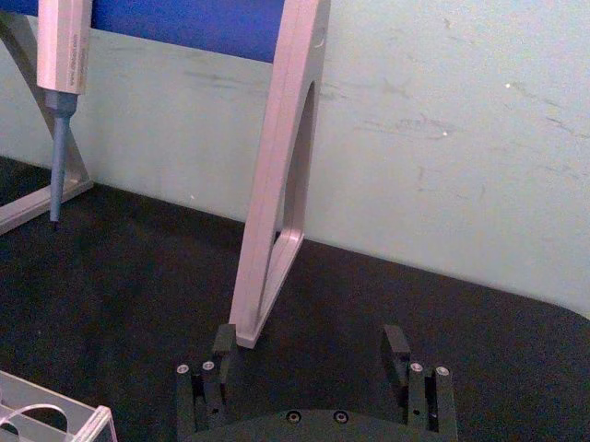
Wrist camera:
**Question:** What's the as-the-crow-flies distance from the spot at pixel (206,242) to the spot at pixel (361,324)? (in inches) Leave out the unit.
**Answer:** 7.3

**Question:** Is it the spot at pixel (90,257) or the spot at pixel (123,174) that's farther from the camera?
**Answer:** spot at pixel (123,174)

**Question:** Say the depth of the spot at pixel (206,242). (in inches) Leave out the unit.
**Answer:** 15.6

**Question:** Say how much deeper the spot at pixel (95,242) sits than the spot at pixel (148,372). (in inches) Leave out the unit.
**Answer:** 4.3

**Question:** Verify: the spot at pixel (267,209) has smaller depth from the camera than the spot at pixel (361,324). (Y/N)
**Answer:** Y

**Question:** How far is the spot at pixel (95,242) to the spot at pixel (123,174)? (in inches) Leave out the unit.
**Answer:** 4.8

